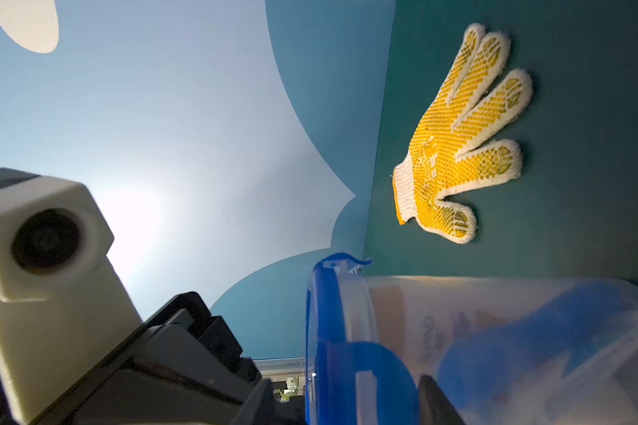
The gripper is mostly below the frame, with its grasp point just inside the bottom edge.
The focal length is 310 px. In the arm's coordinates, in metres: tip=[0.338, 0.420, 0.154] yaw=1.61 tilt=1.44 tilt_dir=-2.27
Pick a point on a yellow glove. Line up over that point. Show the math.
Yellow glove: pixel (460, 136)
Spot straight below the gripper: (516, 393)
Offset right in the image ≈ -0.119 m
Offset up in the image ≈ 0.165 m
Image right, in the arm's axes = (cos(yaw), sin(yaw)) = (cos(1.61), sin(1.61)) = (-0.039, 0.999)
Image up, in the arm's axes = (-sin(yaw), cos(yaw)) = (-0.999, -0.039)
Move = offset right × image right + offset up × image up = -0.119 × (-0.039, 0.999) + 0.165 × (-0.999, -0.039) = (-0.160, -0.125) m
New position = tip + move = (0.338, 0.420) + (-0.160, -0.125) = (0.178, 0.295) m
Length of the move = √((-0.160)² + (-0.125)²) = 0.203 m
Lined up before the move (within 0.02 m)? 0.203 ≥ 0.02, so no
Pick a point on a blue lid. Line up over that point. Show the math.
Blue lid: pixel (321, 327)
Spot straight below the gripper: (516, 393)
Offset right in the image ≈ 0.007 m (measured in the arm's xy plane; from this camera angle, the point appears left of the landing spot)
Offset up in the image ≈ 0.020 m
Image right, in the arm's axes = (cos(yaw), sin(yaw)) = (cos(1.61), sin(1.61)) = (-0.039, 0.999)
Image up, in the arm's axes = (-sin(yaw), cos(yaw)) = (-0.999, -0.039)
Move = offset right × image right + offset up × image up = 0.007 × (-0.039, 0.999) + 0.020 × (-0.999, -0.039) = (-0.020, 0.006) m
New position = tip + move = (0.338, 0.420) + (-0.020, 0.006) = (0.318, 0.426) m
Length of the move = √((-0.020)² + 0.006²) = 0.021 m
Lined up before the move (within 0.02 m)? 0.021 ≥ 0.02, so no
